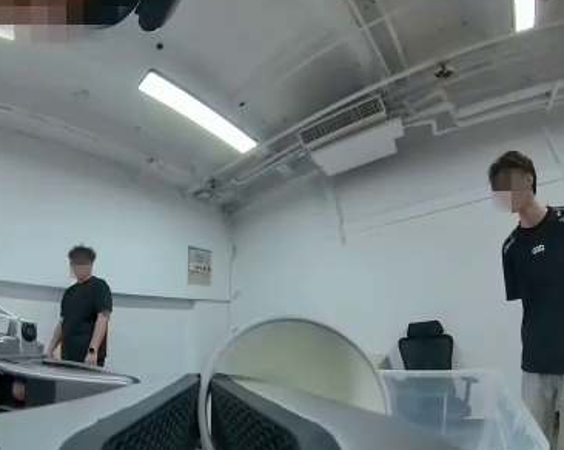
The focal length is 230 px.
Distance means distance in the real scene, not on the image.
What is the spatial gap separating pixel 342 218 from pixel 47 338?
3629 mm

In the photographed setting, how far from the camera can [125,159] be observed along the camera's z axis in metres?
2.412

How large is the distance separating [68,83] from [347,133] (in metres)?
2.866

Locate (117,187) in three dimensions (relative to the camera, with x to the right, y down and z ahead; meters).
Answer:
(-1.963, -0.520, 2.370)

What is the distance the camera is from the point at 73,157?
1.951m

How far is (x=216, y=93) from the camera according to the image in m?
2.277

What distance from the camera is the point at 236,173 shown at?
328.8 centimetres

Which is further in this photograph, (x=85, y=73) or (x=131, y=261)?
(x=131, y=261)

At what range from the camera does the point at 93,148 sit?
6.893 ft

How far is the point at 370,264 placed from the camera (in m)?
2.732

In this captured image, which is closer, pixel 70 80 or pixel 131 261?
pixel 70 80

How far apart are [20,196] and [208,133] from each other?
226.4 centimetres

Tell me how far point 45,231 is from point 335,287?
3.330 metres

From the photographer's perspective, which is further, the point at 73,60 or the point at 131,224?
the point at 131,224

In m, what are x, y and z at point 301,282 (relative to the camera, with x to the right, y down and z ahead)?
(0.269, 0.752, 3.070)

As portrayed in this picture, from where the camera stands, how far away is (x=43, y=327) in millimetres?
1322

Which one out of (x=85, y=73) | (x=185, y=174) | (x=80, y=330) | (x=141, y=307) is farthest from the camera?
(x=185, y=174)

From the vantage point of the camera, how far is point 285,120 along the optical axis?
2899mm

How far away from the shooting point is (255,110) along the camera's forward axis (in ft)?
8.631

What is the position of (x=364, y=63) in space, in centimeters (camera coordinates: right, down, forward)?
(91.8, -163.2, 224.2)

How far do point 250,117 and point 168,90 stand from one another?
1274mm

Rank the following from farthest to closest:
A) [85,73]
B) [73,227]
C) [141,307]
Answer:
[141,307]
[73,227]
[85,73]

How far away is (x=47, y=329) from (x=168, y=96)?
247.8 cm
